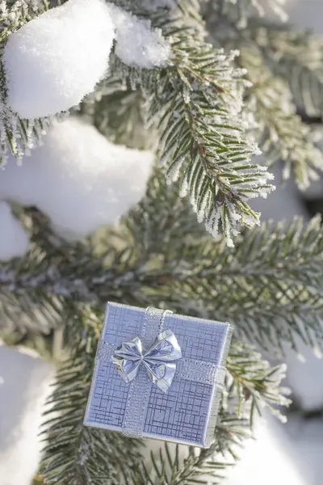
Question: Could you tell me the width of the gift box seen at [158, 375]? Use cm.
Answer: 5.1

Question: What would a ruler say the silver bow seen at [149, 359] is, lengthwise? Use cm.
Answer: 2.8

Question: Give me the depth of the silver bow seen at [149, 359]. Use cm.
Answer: 35.4

